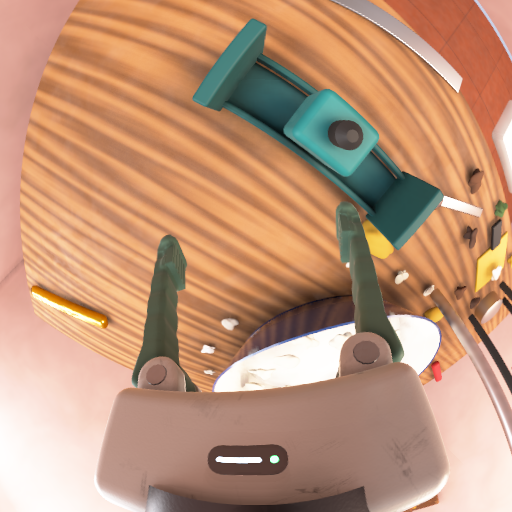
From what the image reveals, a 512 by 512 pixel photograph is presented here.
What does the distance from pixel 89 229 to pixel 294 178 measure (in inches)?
13.60

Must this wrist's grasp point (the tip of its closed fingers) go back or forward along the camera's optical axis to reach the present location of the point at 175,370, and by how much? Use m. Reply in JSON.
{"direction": "back", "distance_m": 0.104}

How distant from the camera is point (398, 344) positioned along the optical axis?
6.5 cm

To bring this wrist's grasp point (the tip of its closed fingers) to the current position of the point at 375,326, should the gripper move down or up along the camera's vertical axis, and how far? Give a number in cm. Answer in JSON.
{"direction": "down", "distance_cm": 4.4}

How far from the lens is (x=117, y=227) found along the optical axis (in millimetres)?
315

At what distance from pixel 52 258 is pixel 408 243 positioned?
0.713 m

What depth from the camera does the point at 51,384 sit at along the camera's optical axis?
2.394ft

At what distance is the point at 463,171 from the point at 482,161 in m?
0.066

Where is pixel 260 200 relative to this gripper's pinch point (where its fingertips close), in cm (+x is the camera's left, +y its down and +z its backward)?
(-0.5, -5.8, -12.3)

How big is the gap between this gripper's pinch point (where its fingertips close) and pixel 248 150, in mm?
144

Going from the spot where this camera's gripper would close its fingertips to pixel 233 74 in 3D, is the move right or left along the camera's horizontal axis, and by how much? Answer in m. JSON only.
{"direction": "left", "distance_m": 0.020}

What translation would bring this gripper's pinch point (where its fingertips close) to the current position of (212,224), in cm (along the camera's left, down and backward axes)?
(6.3, -2.8, -14.2)

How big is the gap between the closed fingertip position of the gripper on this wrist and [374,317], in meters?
0.116

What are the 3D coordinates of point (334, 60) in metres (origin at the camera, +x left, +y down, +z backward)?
(-0.097, -0.241, -0.191)

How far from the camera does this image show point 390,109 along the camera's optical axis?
0.221 meters

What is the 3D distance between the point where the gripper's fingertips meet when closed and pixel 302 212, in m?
0.155

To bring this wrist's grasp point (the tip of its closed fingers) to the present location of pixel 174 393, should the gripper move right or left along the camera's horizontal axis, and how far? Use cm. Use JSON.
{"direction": "left", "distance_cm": 2.6}

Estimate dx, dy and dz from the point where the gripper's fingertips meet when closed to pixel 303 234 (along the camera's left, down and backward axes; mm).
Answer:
(-70, -15, -153)

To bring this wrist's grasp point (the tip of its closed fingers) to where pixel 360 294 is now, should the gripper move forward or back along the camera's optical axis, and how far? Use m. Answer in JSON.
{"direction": "back", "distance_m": 0.086}

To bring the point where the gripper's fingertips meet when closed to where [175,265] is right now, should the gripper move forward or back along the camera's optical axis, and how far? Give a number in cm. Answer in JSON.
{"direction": "back", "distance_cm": 3.1}
